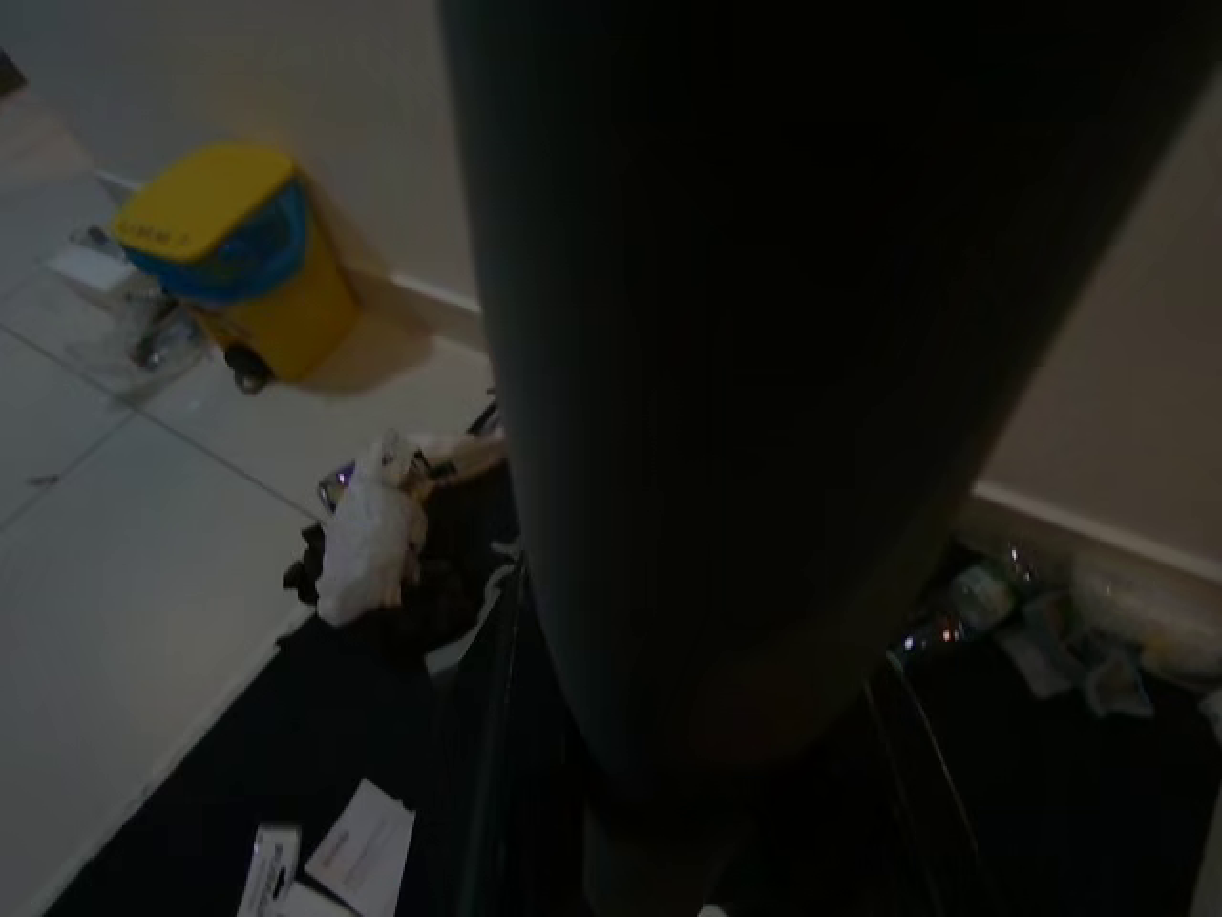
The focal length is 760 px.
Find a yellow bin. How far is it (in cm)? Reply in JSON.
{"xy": [222, 228], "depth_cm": 78.1}
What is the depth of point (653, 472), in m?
0.051
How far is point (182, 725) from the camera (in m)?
0.675
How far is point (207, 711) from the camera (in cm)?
67.6
